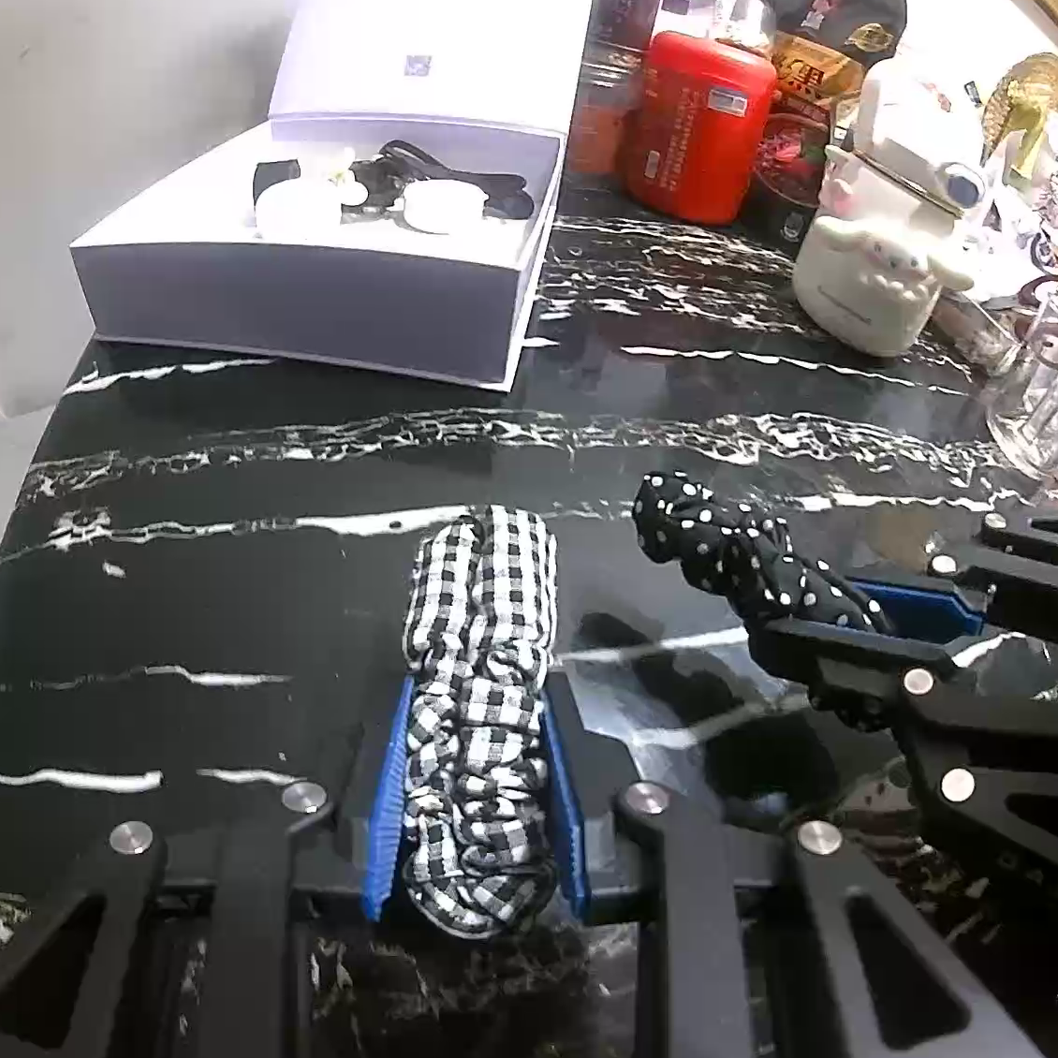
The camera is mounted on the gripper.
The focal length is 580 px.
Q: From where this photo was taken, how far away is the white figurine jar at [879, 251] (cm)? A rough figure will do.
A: ~23 centimeters
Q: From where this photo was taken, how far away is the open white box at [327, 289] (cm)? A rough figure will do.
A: ~21 centimeters
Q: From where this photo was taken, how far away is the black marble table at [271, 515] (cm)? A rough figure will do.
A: ~19 centimeters
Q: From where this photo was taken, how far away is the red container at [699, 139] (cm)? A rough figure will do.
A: ~33 centimeters
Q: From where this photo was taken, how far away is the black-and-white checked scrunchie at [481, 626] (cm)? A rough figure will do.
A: ~12 centimeters
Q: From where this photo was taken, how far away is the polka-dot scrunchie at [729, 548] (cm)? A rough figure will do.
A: ~14 centimeters
